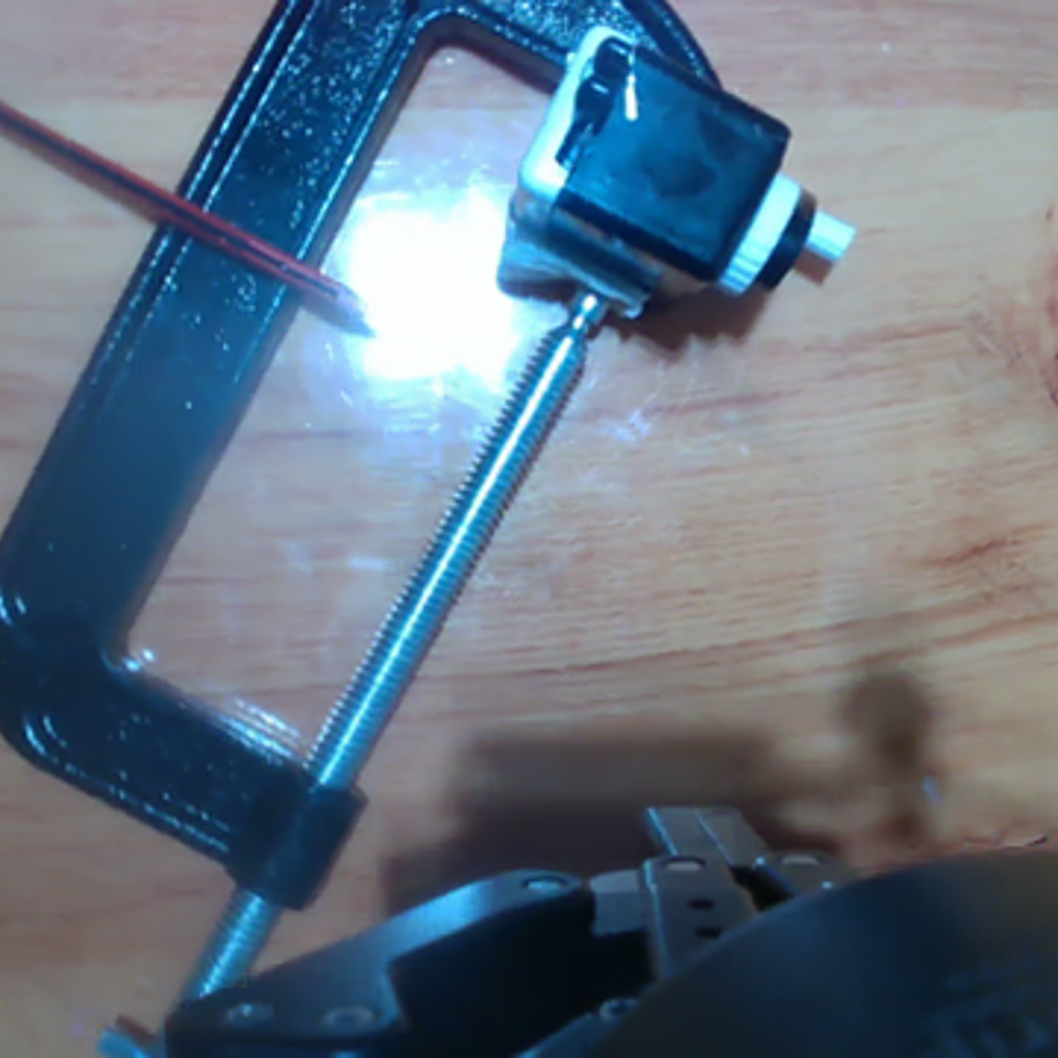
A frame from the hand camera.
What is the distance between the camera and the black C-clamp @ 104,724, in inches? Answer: 16.0 inches
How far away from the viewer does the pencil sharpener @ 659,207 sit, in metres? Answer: 0.331 metres
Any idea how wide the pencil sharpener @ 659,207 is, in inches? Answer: 2.9 inches
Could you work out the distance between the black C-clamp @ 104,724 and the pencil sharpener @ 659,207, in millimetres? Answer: 224 millimetres
